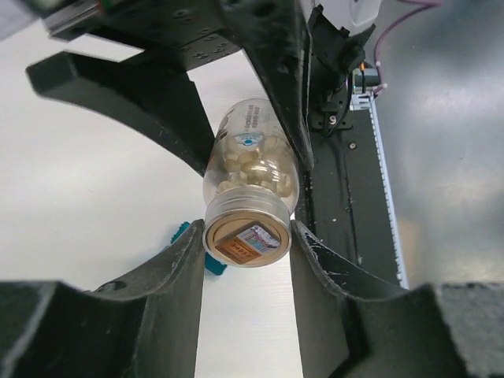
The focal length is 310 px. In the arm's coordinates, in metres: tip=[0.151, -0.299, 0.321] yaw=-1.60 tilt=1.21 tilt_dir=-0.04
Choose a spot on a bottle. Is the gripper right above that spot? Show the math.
Bottle: at (250, 181)
Spot straight below the gripper: (250, 227)
Error right in the image ≈ -0.001 m
Error up in the image ≈ 0.019 m
Image right, in the arm's axes = (cos(yaw), sin(yaw)) = (cos(-1.60), sin(-1.60)) = (-0.029, -1.000)
Image up, in the arm's axes = (-sin(yaw), cos(yaw)) = (1.000, -0.029)
Move = error right * image right + error up * image up = -0.001 * (-0.029, -1.000) + 0.019 * (1.000, -0.029) = (0.019, 0.000) m
Target = tip + move = (0.151, -0.299) + (0.019, 0.000) = (0.170, -0.299) m
Distance to move = sqrt(0.019^2 + 0.000^2) = 0.019 m
Lined up (within 0.02 m)? 0.019 < 0.02, so yes
